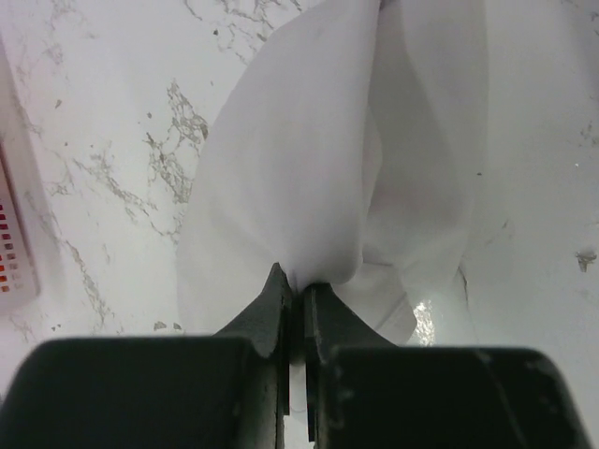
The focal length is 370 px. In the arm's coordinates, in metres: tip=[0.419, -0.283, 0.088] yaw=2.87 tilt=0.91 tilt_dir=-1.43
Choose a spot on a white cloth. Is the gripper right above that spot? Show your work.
White cloth: pixel (343, 172)
Going straight down, the gripper lands at: (360, 250)
Offset right in the picture ≈ 0.012 m, ignoring height (the point only appears left of the landing spot because of the viewpoint)
Offset up in the picture ≈ 0.041 m
Picture right, in the arm's axes = (cos(yaw), sin(yaw)) = (cos(2.87), sin(2.87)) = (-0.963, 0.268)
Picture up, in the arm's axes = (-sin(yaw), cos(yaw)) = (-0.268, -0.963)
Move = offset right · picture right + offset up · picture up = 0.012 · (-0.963, 0.268) + 0.041 · (-0.268, -0.963) = (-0.023, -0.036) m
Target = tip + move = (0.419, -0.283) + (-0.023, -0.036) = (0.396, -0.319) m
Length of the move = √((-0.023)² + (-0.036)²) = 0.043 m
Lined up (within 0.02 m)? 0.043 ≥ 0.02, so no
